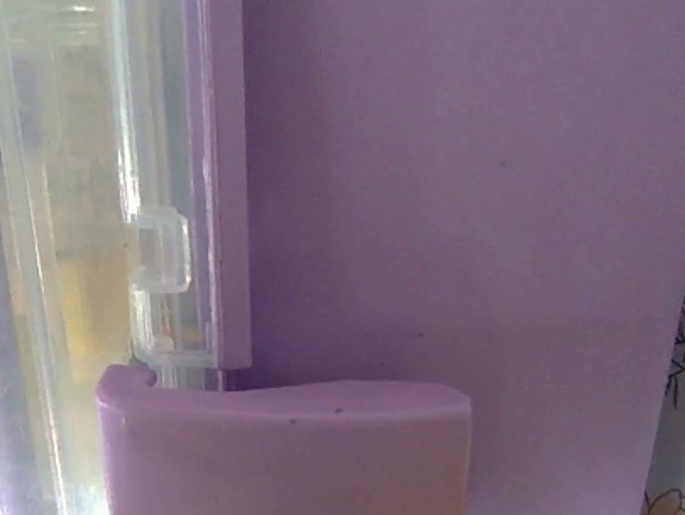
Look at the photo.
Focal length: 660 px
Tell me if the spot at pixel (296, 444) is beyond 0.11 metres from the camera.
no
Tell me if the spot at pixel (295, 395) is beyond 0.2 metres from the camera.
no
Tell me if the spot at pixel (609, 121) is beyond 0.21 metres from the camera.
no
